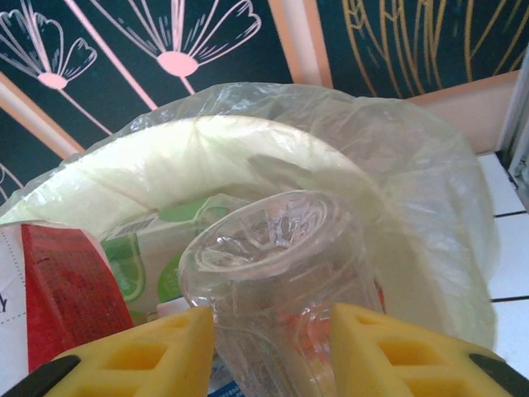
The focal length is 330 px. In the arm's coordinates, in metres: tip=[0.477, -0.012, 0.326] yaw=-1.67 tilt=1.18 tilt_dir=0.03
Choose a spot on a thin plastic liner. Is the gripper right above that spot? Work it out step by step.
Thin plastic liner: pixel (402, 167)
Spot straight below the gripper: (296, 349)
Offset right in the picture ≈ 0.054 m
Offset up in the picture ≈ 0.070 m
Picture right, in the arm's axes = (cos(yaw), sin(yaw)) = (cos(-1.67), sin(-1.67)) = (-0.099, -0.995)
Picture up, in the arm's axes = (-sin(yaw), cos(yaw)) = (0.995, -0.099)
Move = offset right · picture right + offset up · picture up = 0.054 · (-0.099, -0.995) + 0.070 · (0.995, -0.099) = (0.064, -0.061) m
New position = tip + move = (0.477, -0.012) + (0.064, -0.061) = (0.541, -0.073) m
Length of the move = √(0.064² + (-0.061)²) = 0.088 m
Lined up (within 0.02 m)? 0.088 ≥ 0.02, so no
